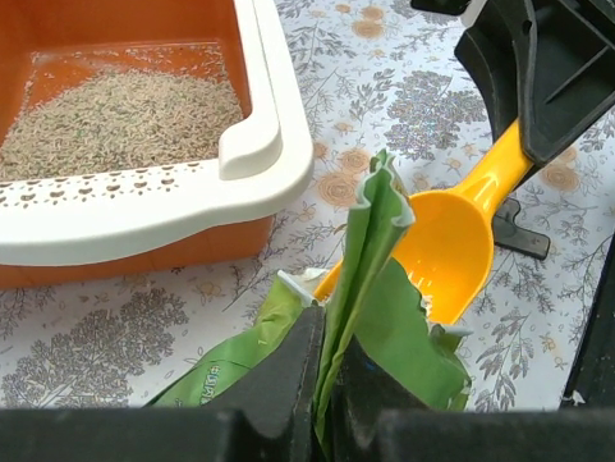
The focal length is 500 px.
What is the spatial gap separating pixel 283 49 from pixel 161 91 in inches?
6.92

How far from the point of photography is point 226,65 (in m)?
0.56

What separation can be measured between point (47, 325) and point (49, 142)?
0.18 metres

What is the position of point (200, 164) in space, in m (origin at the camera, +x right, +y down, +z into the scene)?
(-0.068, -0.042, 0.326)

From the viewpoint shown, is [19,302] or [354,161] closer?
[19,302]

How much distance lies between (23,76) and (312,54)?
0.31 metres

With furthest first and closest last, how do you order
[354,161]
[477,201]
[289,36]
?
[289,36]
[354,161]
[477,201]

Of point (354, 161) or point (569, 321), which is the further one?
point (354, 161)

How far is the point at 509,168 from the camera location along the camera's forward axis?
252 mm

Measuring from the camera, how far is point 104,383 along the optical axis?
34.2cm

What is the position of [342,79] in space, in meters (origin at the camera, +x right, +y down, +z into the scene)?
(0.039, -0.169, 0.572)

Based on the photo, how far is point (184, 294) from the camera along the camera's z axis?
389mm

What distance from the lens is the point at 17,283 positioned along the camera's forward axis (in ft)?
1.22

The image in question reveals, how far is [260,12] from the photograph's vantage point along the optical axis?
1.387 feet

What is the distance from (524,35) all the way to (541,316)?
0.715 ft

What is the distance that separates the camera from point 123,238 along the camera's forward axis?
28.8cm

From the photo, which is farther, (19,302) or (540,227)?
(540,227)

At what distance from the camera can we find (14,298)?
382 millimetres

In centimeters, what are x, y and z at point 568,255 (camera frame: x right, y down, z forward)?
(22.9, 2.1, 42.8)

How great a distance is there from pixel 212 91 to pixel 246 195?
0.858 feet

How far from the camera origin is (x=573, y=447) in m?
0.03

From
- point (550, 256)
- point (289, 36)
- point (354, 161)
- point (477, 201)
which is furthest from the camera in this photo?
point (289, 36)

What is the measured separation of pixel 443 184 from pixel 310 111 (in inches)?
6.30
